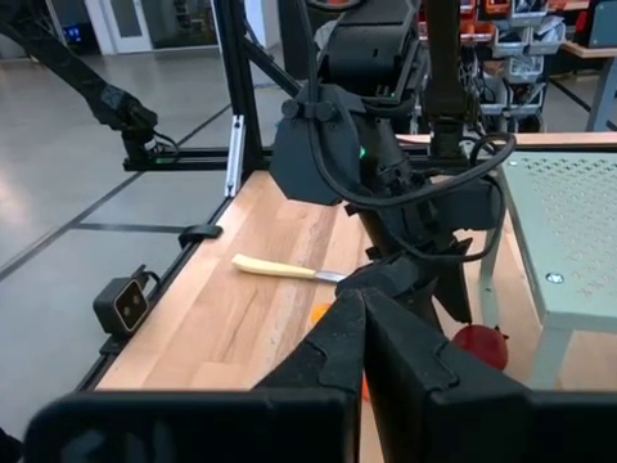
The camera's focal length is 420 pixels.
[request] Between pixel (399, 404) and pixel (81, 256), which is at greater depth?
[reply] pixel (81, 256)
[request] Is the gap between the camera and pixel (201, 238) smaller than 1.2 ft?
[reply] No
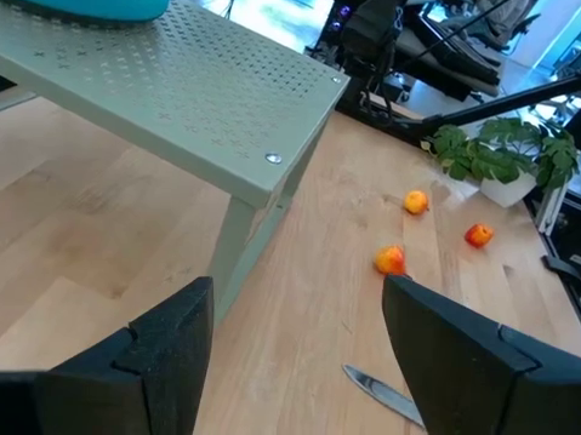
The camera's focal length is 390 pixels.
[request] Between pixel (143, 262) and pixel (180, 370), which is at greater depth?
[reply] pixel (143, 262)
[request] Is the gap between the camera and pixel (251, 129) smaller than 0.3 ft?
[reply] No
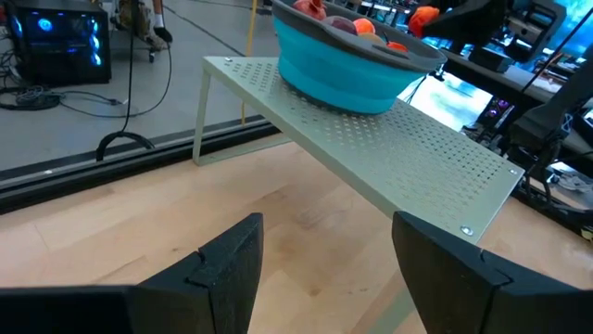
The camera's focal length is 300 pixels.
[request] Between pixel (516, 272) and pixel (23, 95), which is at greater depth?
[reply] pixel (23, 95)
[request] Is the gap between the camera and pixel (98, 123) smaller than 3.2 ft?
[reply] No
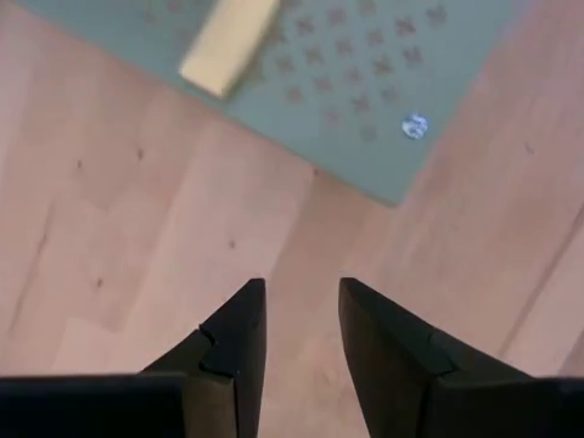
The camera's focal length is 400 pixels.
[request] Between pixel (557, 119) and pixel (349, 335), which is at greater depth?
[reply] pixel (557, 119)
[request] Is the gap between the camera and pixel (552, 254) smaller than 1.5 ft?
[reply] Yes
